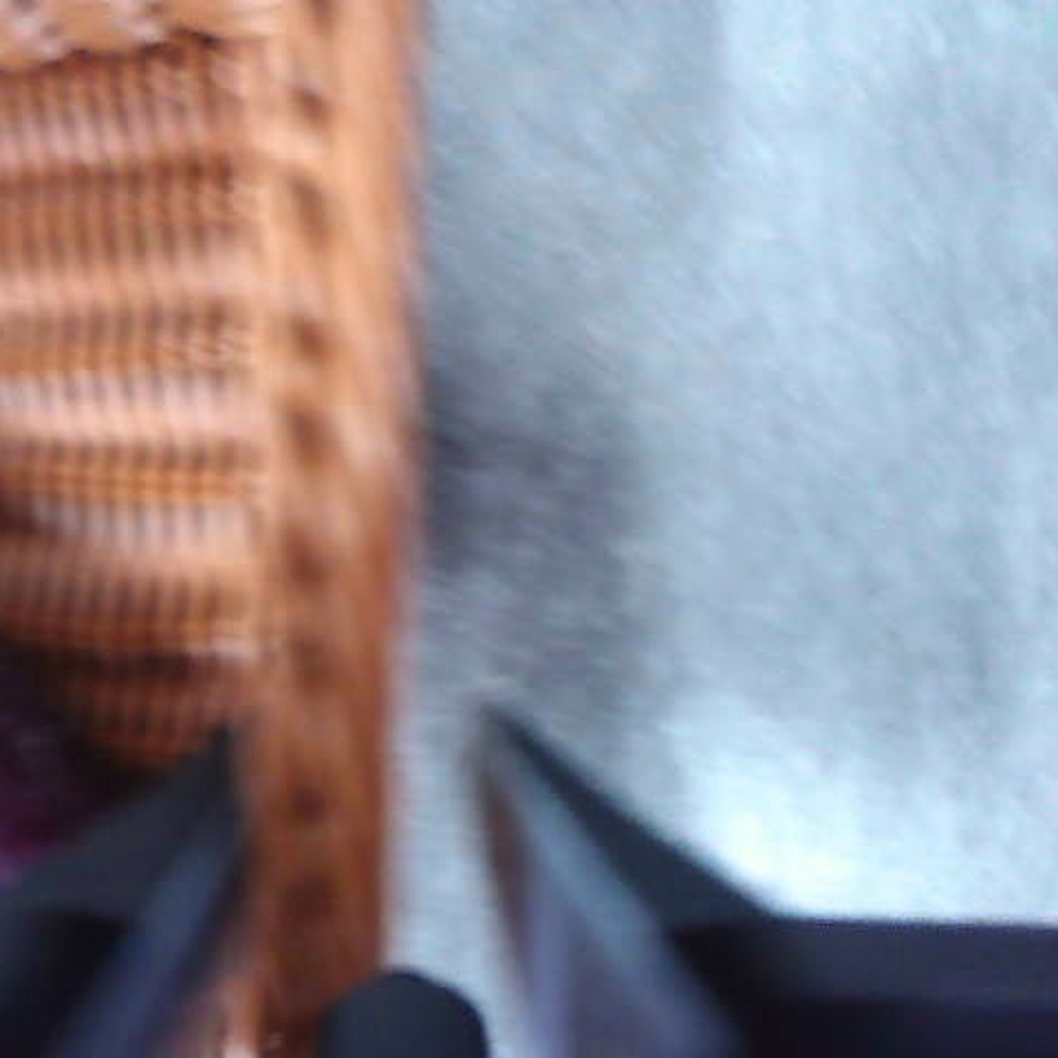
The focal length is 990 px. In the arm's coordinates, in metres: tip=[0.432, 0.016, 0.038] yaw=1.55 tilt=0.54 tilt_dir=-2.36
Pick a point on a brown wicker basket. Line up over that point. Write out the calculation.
Brown wicker basket: pixel (73, 252)
Spot straight below the gripper: (446, 693)
Error right in the image ≈ -0.058 m
Error up in the image ≈ 0.070 m
Image right, in the arm's axes = (cos(yaw), sin(yaw)) = (cos(1.55), sin(1.55)) = (0.021, 1.000)
Image up, in the arm's axes = (-sin(yaw), cos(yaw)) = (-1.000, 0.021)
Move = error right * image right + error up * image up = -0.058 * (0.021, 1.000) + 0.070 * (-1.000, 0.021) = (-0.071, -0.057) m
New position = tip + move = (0.432, 0.016) + (-0.071, -0.057) = (0.361, -0.041) m
Distance to move = sqrt((-0.071)^2 + (-0.057)^2) = 0.091 m
Already lined up (within 0.02 m)? 0.091 >= 0.02, so no
